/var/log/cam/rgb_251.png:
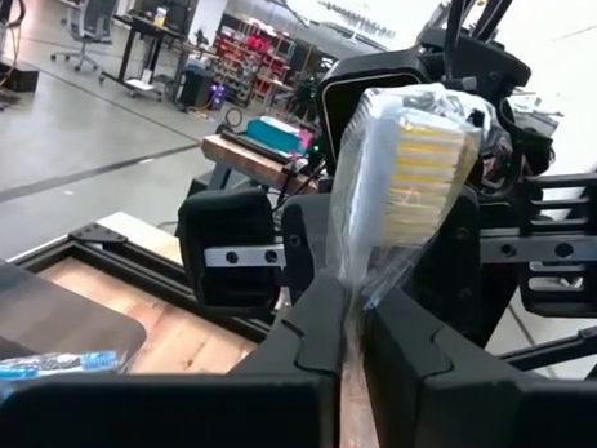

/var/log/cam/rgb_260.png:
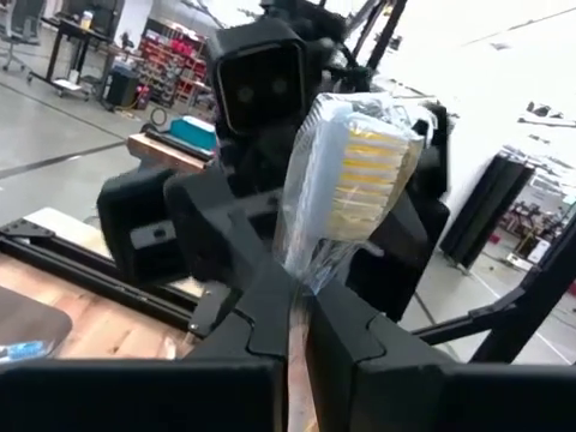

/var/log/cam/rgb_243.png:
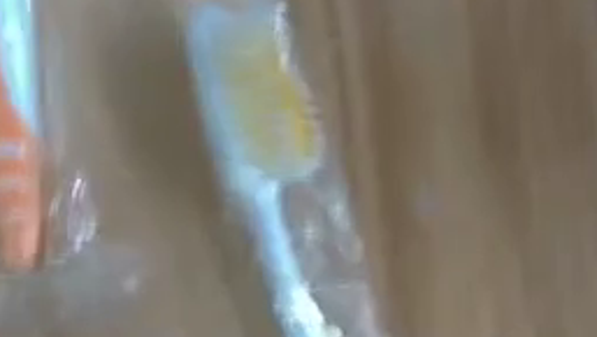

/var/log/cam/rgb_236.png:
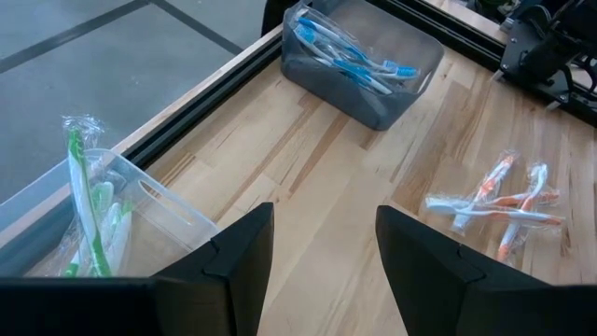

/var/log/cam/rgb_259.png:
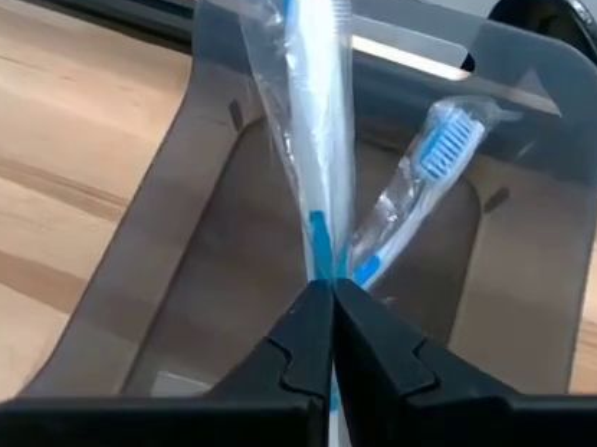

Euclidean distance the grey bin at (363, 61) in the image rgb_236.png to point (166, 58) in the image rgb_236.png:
1.46 metres
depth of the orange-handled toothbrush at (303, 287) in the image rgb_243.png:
0.14 metres
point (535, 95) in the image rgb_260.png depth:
4.47 metres
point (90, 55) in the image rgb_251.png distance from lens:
5.45 metres
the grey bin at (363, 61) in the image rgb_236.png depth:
0.42 metres
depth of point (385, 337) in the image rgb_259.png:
0.07 metres
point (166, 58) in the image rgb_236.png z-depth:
1.57 metres
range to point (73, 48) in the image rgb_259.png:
0.24 metres
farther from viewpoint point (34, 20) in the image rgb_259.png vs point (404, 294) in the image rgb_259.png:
point (34, 20) in the image rgb_259.png
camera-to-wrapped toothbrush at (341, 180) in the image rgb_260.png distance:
0.07 metres
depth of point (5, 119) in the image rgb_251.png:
3.31 metres
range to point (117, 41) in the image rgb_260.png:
4.89 metres
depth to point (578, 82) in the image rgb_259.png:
0.15 metres
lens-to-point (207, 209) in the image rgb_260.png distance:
0.17 metres
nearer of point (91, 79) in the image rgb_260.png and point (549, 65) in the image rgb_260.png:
point (549, 65) in the image rgb_260.png
